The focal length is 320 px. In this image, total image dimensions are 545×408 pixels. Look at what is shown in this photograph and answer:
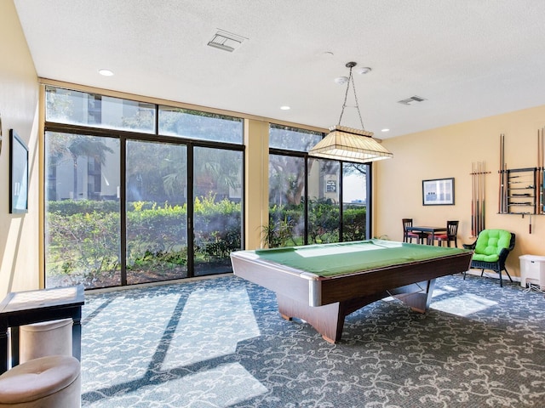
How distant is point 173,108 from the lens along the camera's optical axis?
5418mm

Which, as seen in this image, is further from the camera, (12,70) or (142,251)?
(142,251)

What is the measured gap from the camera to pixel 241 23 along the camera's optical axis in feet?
9.80

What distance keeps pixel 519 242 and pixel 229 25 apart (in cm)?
584

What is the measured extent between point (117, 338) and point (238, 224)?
325cm

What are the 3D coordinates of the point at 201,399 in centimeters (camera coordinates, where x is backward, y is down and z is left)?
(-215, 132, 48)

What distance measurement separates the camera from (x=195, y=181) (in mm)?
5664

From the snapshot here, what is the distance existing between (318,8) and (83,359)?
364 centimetres

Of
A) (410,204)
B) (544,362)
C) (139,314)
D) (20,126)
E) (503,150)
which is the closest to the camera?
(544,362)

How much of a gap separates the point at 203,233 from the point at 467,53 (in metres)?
4.62

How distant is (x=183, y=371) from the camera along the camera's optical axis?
251cm

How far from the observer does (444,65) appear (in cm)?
382

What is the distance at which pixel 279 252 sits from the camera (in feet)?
12.0

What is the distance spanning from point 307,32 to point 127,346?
3.48m

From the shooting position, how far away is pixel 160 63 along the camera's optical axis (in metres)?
3.82

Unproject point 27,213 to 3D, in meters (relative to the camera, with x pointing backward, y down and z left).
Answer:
(-3.58, 0.11, 2.75)

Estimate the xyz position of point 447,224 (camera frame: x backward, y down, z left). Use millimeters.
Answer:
(-6098, 400, -3352)

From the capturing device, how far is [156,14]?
2846mm

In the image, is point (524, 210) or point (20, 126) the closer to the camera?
point (20, 126)

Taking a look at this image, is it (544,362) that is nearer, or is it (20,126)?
(544,362)

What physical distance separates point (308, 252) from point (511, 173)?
440cm

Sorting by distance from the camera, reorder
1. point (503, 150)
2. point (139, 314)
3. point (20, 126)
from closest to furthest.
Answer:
point (20, 126) < point (139, 314) < point (503, 150)

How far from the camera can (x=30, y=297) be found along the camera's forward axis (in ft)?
7.50
